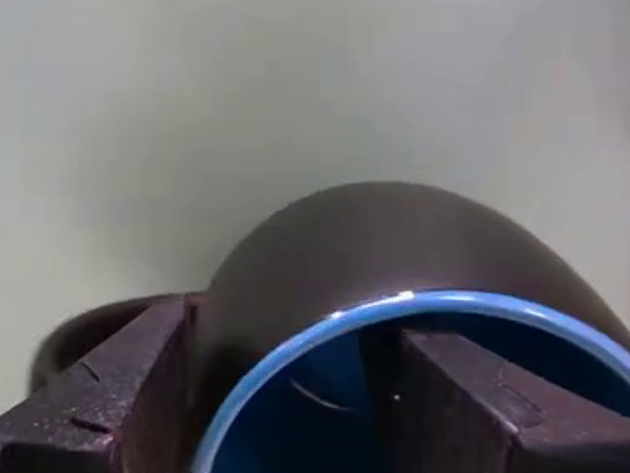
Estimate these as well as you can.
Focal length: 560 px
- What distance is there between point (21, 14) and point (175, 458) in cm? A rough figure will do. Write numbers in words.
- seventeen centimetres
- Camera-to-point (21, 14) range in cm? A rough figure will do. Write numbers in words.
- eighteen centimetres
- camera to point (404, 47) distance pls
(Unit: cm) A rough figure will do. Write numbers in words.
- nineteen centimetres
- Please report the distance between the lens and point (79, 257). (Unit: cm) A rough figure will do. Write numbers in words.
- twenty centimetres
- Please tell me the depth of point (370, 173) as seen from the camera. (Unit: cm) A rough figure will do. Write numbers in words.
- twenty centimetres
